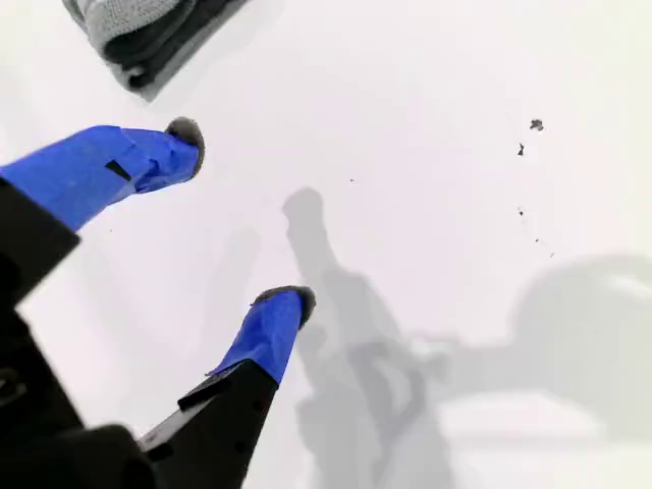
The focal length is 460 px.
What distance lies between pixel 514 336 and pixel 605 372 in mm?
29

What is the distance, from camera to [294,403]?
0.657 ft

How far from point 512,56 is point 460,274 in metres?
0.075

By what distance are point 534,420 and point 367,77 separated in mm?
137

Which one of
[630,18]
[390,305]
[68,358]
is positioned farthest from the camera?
[68,358]

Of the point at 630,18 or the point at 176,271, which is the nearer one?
the point at 630,18

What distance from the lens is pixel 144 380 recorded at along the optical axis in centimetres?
23.1

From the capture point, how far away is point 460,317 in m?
0.171

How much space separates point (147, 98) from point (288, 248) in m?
0.108

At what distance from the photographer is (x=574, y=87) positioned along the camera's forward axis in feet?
0.469

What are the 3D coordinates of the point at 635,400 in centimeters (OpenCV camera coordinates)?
(9.6, 5.0, 14.6)

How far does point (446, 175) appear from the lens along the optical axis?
166 mm

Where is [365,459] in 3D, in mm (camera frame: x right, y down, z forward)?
(14, 86, 184)

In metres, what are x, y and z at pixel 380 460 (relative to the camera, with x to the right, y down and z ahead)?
(0.020, 0.085, 0.182)

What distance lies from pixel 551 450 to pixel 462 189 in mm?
94

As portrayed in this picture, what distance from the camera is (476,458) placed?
0.547 feet

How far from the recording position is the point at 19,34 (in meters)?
0.281

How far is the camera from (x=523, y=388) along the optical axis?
0.163 meters

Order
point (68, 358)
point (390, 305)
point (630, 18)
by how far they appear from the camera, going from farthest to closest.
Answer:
point (68, 358), point (390, 305), point (630, 18)

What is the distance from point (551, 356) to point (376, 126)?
10.2 centimetres

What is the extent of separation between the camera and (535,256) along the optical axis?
0.510 ft

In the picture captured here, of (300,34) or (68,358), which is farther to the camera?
(68,358)

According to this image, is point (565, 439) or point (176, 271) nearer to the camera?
point (565, 439)
